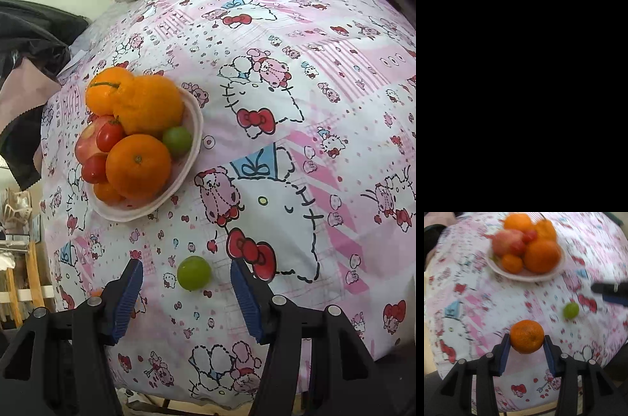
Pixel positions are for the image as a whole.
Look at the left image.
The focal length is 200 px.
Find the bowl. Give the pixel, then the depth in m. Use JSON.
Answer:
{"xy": [191, 151], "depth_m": 0.203}

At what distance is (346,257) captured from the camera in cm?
13.6

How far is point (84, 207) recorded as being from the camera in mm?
277

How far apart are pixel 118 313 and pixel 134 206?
173 mm

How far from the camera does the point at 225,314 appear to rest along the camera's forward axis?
17.1 centimetres

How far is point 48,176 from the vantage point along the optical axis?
36.1cm

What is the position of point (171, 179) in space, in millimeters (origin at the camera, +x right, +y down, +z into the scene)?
(-40, -31, 214)

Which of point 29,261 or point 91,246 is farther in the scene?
point 29,261

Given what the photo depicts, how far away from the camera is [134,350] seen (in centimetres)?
19.6

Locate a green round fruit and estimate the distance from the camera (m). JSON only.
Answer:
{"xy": [193, 273], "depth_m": 0.174}

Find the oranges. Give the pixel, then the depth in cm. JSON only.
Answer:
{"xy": [138, 166], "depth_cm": 16.8}

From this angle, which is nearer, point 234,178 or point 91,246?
point 234,178

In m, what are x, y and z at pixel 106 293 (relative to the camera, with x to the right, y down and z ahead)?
(-0.047, 0.041, 0.078)

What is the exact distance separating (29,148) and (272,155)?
2.019 feet

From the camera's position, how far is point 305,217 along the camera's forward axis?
159 mm

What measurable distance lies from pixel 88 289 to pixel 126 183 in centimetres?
19.5

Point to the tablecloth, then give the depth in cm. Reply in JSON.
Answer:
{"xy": [323, 160], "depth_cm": 16.0}

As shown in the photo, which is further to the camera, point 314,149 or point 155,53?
point 155,53

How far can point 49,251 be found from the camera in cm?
31.5

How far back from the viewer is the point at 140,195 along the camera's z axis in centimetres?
19.2

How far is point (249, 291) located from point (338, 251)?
10.7 cm
